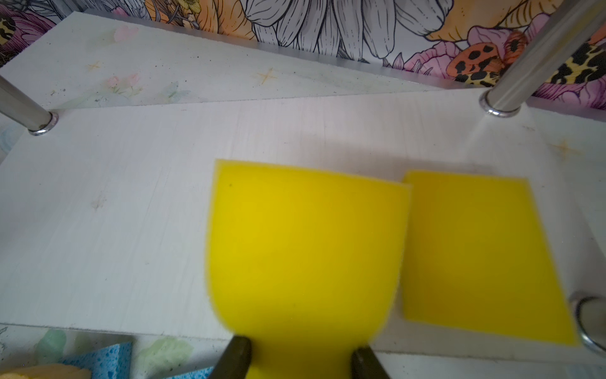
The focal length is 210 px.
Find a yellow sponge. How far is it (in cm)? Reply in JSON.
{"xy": [480, 278], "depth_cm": 11.2}
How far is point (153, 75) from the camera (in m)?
0.356
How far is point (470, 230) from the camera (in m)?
0.122
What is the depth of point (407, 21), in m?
0.279
